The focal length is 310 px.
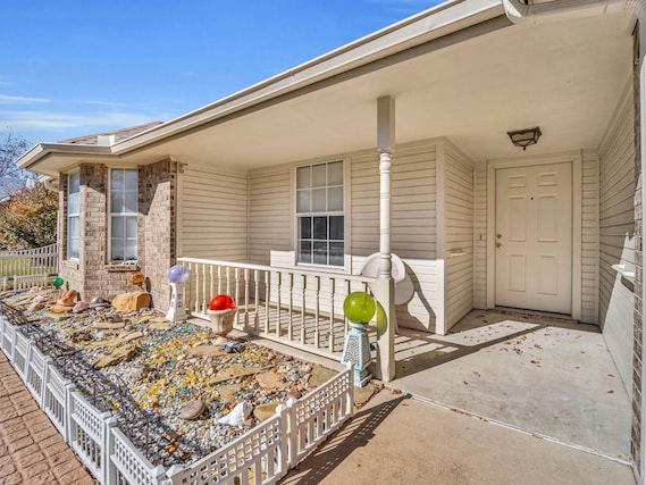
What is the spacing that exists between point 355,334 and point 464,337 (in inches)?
75.9

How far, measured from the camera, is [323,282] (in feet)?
17.1

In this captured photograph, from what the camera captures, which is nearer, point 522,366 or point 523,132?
point 522,366

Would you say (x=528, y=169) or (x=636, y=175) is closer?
(x=636, y=175)

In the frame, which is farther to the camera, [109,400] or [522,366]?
[522,366]

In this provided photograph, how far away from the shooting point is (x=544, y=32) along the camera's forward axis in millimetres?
1874

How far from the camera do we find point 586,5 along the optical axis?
1601 millimetres

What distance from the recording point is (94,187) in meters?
5.70

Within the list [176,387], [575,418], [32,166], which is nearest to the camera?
[575,418]

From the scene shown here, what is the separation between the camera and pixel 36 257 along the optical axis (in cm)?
749

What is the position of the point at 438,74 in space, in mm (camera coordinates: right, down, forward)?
(889, -1289, 2382)

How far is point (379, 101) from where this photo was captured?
286 centimetres

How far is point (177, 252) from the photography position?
5.18m

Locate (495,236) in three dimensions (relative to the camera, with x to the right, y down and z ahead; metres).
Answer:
(2.93, -0.10, 5.26)

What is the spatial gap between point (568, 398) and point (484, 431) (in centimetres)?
100

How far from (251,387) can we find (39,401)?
5.49ft

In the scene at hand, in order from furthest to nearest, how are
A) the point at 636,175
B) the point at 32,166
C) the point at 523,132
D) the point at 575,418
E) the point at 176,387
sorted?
the point at 32,166 > the point at 523,132 > the point at 176,387 > the point at 575,418 > the point at 636,175

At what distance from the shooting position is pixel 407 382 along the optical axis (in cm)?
284

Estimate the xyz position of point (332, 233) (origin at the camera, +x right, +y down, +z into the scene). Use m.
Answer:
(0.15, -0.15, 5.25)

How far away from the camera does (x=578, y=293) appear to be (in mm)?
4590

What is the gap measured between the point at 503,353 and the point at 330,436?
2371mm

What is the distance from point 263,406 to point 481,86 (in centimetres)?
315

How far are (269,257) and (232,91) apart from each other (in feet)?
11.1
